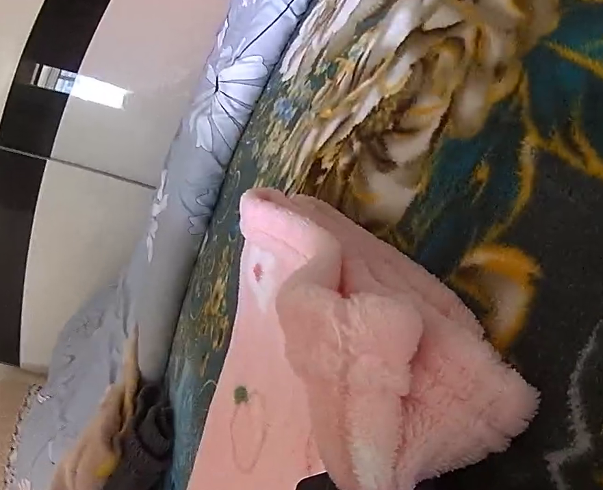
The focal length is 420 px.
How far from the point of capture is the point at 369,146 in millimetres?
202

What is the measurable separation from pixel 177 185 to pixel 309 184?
1.137 feet

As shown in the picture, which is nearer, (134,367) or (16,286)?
(134,367)

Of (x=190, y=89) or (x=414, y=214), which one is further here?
(x=190, y=89)

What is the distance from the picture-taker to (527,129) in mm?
111

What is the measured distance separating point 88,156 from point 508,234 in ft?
5.82

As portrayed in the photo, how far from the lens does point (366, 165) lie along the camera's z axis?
0.652 feet

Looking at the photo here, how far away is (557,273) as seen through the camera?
87 millimetres

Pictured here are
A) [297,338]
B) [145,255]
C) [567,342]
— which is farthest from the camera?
[145,255]

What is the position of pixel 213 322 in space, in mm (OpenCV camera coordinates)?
(-85, 71, 392)

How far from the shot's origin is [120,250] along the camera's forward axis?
1738 mm

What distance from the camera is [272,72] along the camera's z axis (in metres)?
0.50

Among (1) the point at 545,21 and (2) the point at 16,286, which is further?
(2) the point at 16,286

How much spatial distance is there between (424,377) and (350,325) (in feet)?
0.07

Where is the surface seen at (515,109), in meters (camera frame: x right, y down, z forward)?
(0.066, -0.047, 0.118)

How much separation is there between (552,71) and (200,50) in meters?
1.69

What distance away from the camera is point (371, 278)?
121mm

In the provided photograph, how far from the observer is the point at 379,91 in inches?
8.47

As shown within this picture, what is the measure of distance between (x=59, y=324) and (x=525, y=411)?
2.09 metres

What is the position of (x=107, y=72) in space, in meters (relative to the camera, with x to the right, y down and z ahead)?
(-0.786, -0.715, 1.457)

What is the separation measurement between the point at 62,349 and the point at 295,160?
4.320ft

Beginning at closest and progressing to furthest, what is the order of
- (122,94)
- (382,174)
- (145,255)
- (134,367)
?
(382,174) < (134,367) < (145,255) < (122,94)

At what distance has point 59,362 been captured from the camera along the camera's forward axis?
117.5 cm
